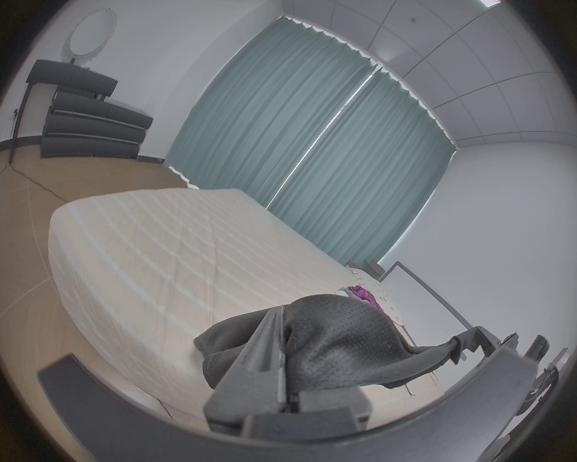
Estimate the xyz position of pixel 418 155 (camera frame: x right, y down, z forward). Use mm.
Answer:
(1735, -1012, 1565)

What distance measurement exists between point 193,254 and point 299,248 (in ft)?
2.808

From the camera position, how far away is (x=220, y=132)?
64.19 inches

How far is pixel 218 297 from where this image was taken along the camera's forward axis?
0.376 meters

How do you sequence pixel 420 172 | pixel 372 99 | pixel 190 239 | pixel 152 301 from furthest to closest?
pixel 420 172 > pixel 372 99 > pixel 190 239 > pixel 152 301

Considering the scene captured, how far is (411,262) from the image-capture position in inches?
57.99

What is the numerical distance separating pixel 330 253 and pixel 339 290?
1.065m

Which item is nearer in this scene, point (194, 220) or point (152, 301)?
point (152, 301)

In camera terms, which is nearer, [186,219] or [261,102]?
[186,219]

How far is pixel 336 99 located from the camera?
1.451 meters

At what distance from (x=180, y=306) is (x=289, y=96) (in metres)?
2.133

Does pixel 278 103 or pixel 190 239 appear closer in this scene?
pixel 190 239

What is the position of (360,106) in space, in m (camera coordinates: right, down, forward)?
(0.861, -1.500, 1.452)

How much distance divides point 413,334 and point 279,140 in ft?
7.749

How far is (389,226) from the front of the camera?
6.125 ft

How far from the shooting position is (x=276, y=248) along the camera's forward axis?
905 millimetres

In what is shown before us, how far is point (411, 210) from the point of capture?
5.864 ft

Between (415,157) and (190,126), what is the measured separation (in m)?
3.000

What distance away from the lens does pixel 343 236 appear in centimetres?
192.0

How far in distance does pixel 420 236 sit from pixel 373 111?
64.52 inches

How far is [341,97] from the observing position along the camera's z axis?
144.1cm

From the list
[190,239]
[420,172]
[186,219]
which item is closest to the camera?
[190,239]

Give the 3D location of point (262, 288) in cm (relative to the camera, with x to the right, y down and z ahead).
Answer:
(-9.1, 20.2, 52.9)
